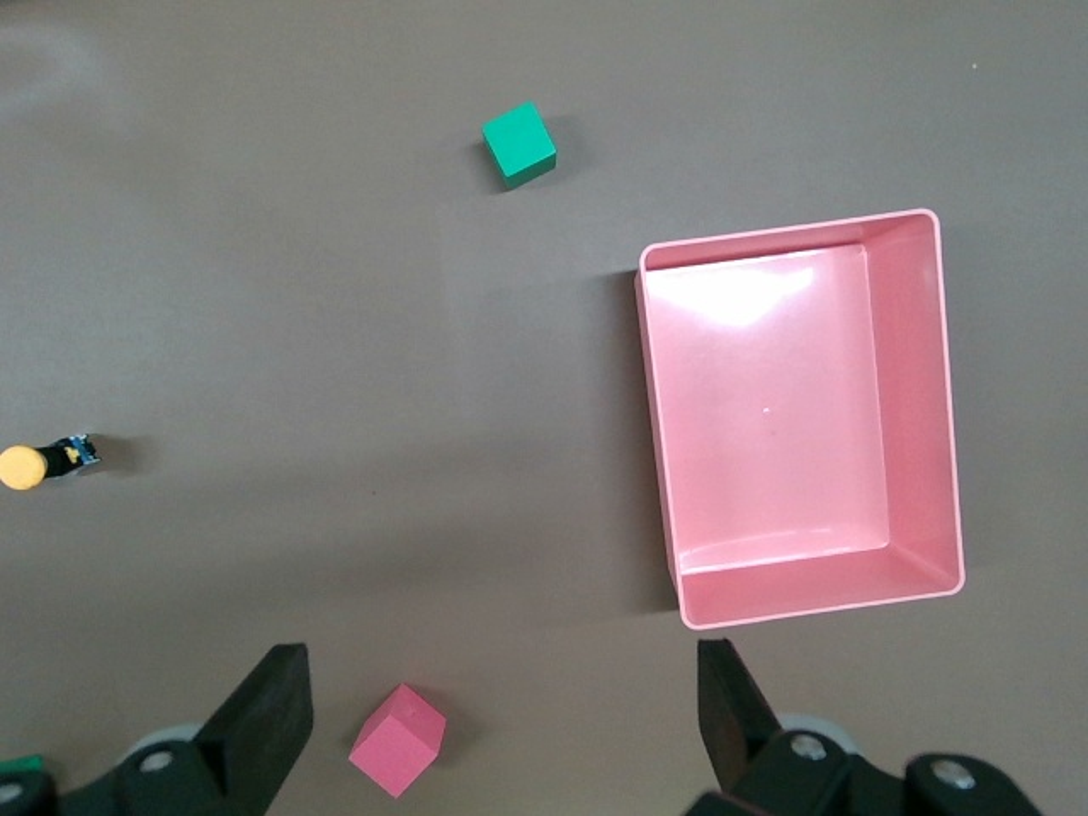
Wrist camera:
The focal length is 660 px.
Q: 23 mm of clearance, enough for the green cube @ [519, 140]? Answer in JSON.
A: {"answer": false}
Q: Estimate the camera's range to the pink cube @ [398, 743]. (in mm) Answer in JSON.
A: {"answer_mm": 597}
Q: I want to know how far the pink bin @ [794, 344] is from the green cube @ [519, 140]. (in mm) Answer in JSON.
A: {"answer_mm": 318}
